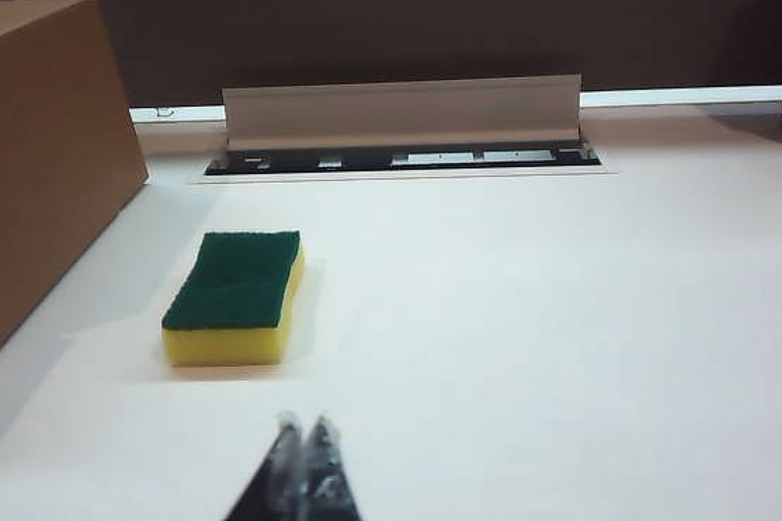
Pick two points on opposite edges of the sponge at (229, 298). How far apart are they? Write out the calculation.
Actual size ≈ 7.1 cm
Opposite edges: (176, 298), (292, 298)
Size in pixels = 292 - 176 = 116 px
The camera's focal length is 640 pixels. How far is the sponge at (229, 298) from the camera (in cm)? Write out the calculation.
Depth = focal length · actual size / size in pixels = 640 · 7.1 / 116 = 39.2 cm
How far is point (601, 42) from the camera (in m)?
0.66
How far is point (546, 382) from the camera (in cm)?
35.4
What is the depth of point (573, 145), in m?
0.63
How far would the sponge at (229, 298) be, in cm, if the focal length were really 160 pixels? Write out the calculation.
Depth = focal length · actual size / size in pixels = 160 · 7.1 / 116 = 9.8 cm
